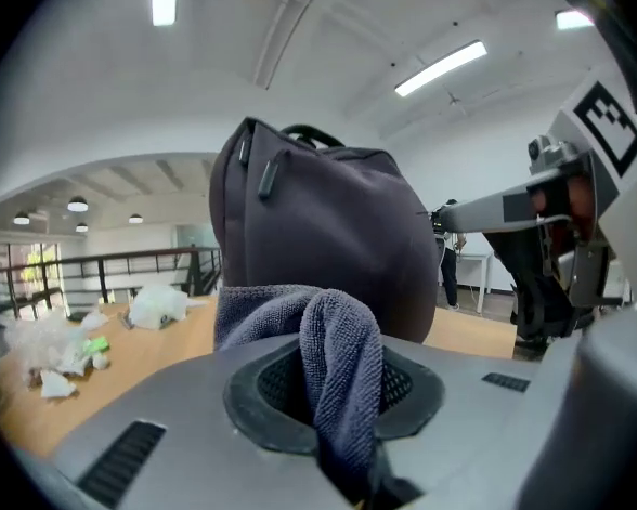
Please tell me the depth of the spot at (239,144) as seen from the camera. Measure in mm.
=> 147 mm
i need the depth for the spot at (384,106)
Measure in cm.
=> 216.2 cm
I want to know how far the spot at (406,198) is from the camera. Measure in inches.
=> 7.6 in
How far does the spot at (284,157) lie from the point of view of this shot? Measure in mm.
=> 134 mm
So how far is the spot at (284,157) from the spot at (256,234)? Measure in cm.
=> 7.6 cm
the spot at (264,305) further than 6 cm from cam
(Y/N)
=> Y
